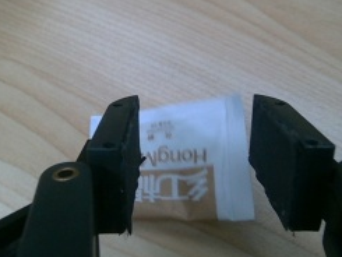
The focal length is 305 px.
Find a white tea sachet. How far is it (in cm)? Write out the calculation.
Position in the image: (191, 161)
Edges: (194, 102), (194, 219)
Span in pixels = 219 - 102 = 117 px
Physical span ≈ 4.6 cm
Depth = focal length · physical span / span in pixels = 305 · 4.6 / 117 = 12.0 cm
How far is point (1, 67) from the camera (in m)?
0.161
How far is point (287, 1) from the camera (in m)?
0.168
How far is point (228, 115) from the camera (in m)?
0.108
